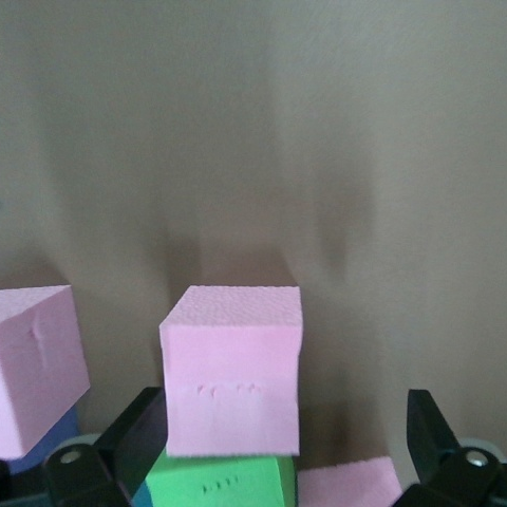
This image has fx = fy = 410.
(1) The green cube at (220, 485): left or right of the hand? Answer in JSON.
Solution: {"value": "left"}
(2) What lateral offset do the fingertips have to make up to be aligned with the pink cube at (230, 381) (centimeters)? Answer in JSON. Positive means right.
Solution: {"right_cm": -2.3}
